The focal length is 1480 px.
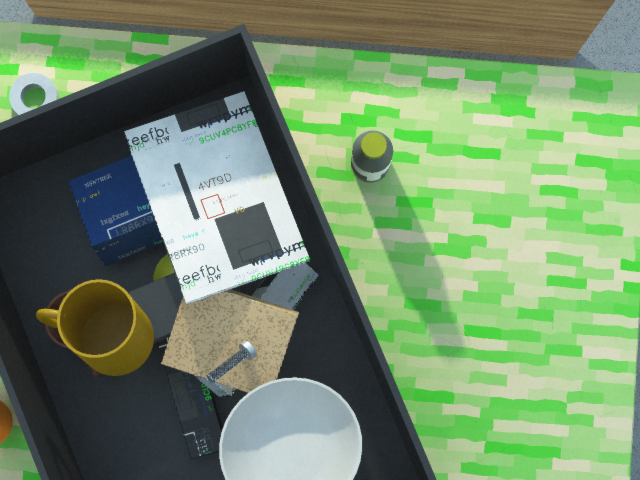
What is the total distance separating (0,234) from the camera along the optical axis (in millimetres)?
1876

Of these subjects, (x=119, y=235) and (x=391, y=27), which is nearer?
(x=119, y=235)

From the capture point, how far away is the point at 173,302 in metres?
1.745

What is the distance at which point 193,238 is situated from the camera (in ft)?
5.639

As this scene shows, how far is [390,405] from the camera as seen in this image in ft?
5.876

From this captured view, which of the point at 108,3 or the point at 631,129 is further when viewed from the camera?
the point at 108,3

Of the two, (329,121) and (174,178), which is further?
(329,121)

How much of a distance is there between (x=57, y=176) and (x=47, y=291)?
5.78 inches

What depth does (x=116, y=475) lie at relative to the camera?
1842 millimetres

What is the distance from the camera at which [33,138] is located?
1.766 m

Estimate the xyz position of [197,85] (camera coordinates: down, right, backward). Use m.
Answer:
(-0.192, -0.152, -1.840)

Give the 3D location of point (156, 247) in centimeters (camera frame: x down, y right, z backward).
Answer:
(0.9, -20.7, -187.5)

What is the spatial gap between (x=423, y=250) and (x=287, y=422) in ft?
0.982

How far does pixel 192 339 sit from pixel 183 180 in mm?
186

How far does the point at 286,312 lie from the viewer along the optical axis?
171.5 centimetres

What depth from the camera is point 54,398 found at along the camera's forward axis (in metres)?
1.853

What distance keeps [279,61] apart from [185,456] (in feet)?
1.690

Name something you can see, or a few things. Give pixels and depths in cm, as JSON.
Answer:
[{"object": "mug", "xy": [103, 327], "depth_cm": 173.3}, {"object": "bolt", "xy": [233, 361], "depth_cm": 169.5}]
